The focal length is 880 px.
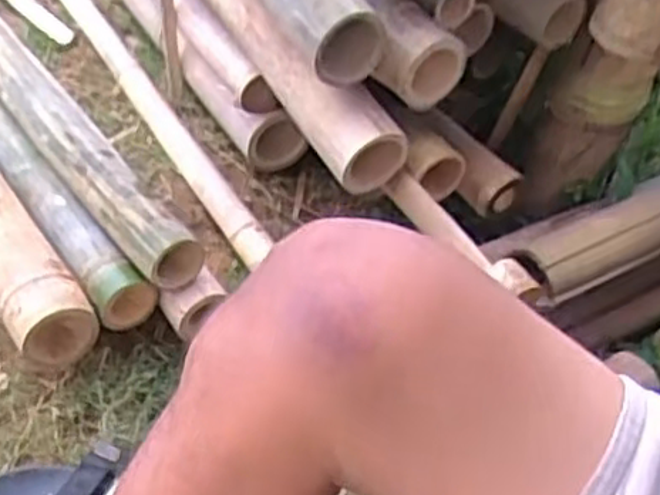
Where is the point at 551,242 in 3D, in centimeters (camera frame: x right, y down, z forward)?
(21.2, -0.4, 88.3)

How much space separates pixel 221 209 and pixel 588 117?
1.339 ft

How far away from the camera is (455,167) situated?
2.833 feet

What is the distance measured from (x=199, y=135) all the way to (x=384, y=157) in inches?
14.46

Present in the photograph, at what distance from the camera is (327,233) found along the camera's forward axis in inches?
15.71

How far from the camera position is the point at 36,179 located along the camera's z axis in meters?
0.91

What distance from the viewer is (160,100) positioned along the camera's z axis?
1.14 meters

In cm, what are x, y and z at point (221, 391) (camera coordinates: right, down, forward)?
(-4.9, 6.5, 38.9)

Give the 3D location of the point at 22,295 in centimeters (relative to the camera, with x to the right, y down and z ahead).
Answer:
(-27.7, 4.2, 76.7)

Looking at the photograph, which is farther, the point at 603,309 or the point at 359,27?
the point at 603,309

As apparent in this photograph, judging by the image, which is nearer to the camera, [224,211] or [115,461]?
[115,461]

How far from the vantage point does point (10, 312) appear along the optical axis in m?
0.77

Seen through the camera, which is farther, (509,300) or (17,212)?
(17,212)

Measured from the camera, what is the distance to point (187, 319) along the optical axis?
812 millimetres

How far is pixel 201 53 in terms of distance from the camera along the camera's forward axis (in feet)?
3.56

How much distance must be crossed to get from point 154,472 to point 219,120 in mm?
750

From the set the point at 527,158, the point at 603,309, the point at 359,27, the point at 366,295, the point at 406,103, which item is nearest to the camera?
the point at 366,295

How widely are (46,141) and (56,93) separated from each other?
0.322 feet

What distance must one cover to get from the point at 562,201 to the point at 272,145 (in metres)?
0.34

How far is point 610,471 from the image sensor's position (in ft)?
1.31

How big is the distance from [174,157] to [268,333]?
721mm

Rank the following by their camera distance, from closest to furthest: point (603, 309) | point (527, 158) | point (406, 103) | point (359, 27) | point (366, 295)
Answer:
point (366, 295) < point (359, 27) < point (406, 103) < point (603, 309) < point (527, 158)

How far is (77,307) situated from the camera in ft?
2.54
